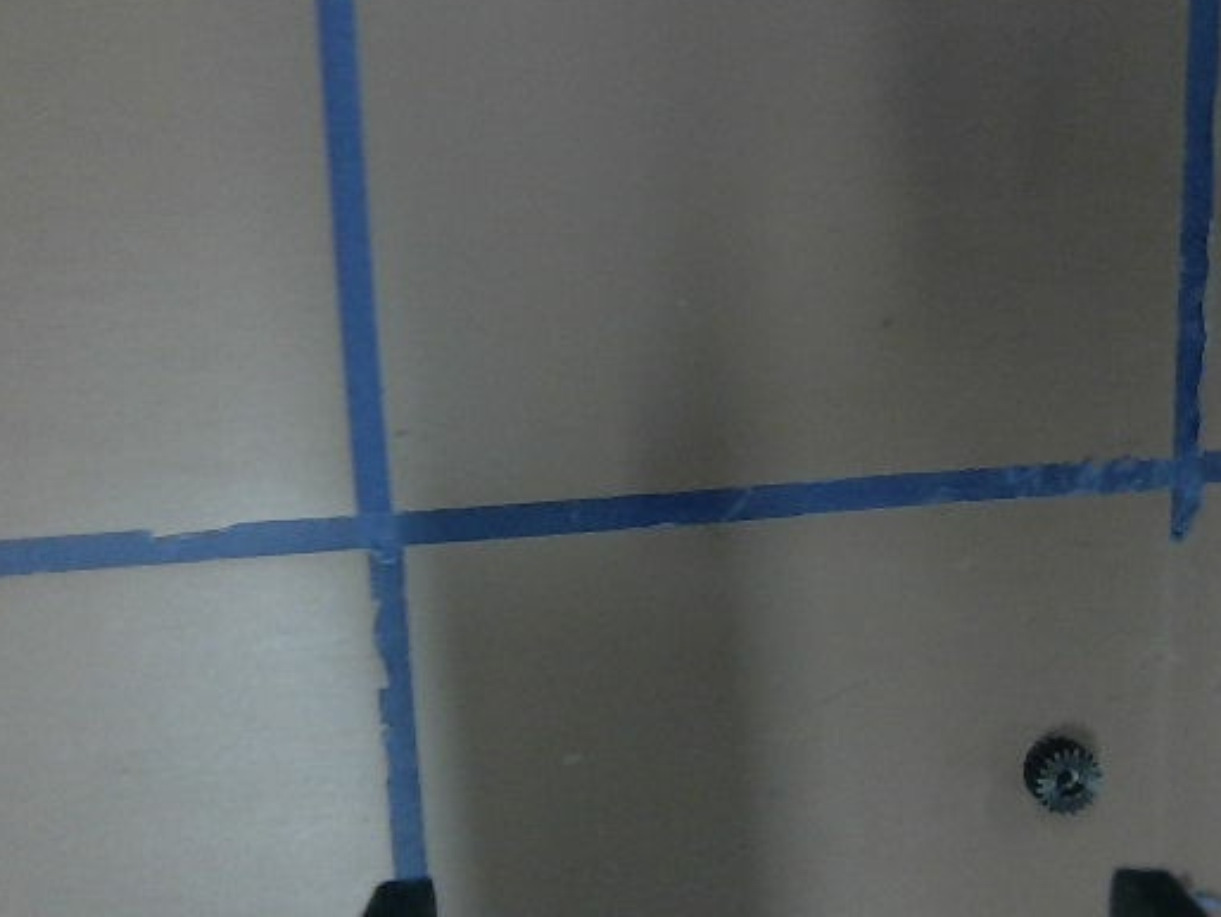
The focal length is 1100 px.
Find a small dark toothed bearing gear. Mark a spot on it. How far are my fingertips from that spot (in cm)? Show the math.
Where the fingertips would meet: at (766, 898), depth ≈ 16.0 cm
Small dark toothed bearing gear: at (1063, 773), depth ≈ 34.9 cm
Ahead = object depth − fingertip depth = 34.9 − 16.0 = 18.9 cm
Right of the fingertips ≈ 10.9 cm
Down from the fingertips ≈ 2.8 cm
Total distance = √(ahead² + right² + down²) = √(18.9² + 10.9² + 2.8²) = 22.0 cm
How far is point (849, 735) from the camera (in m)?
0.343
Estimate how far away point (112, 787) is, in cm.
32.4
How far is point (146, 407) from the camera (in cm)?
30.8
